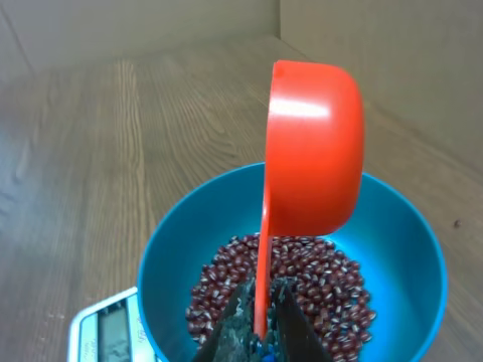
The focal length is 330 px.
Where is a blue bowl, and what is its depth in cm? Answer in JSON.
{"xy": [386, 237], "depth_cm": 22.0}
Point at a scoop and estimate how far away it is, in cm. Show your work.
Position in the image: (315, 119)
Edge pixels: (263, 198), (354, 205)
Span in pixels = sqrt((354 - 263)^2 + (205 - 198)^2) = 91 px
Real span: about 2.7 cm
Distance from the camera = focal length * real span / span in pixels = 330 * 2.7 / 91 = 9.8 cm
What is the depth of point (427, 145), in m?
0.44
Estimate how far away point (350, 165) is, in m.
0.09
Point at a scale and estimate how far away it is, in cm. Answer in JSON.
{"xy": [107, 338], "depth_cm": 23.8}
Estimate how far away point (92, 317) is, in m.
0.25
